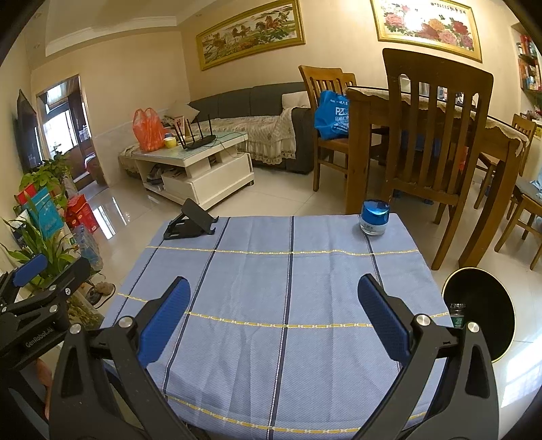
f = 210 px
**Of the two, the black folding phone stand at (191, 225) and the point at (282, 104), which one is farther back? Return JSON.**
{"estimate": "point at (282, 104)"}

**How far from the camera would you say the wooden chair at (434, 142) is in cm? Return JSON.**
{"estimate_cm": 57.5}

**The small blue-lidded jar at (374, 217) or the blue checked cloth at (288, 291): which one is farther away from the camera? Return JSON.**
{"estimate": "small blue-lidded jar"}

**I want to know how far the point at (371, 265) is from the camera. (in cm) Return JSON.**
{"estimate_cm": 35.2}

**depth from camera for the point at (358, 307)
(in cm) Return JSON.**
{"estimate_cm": 28.6}

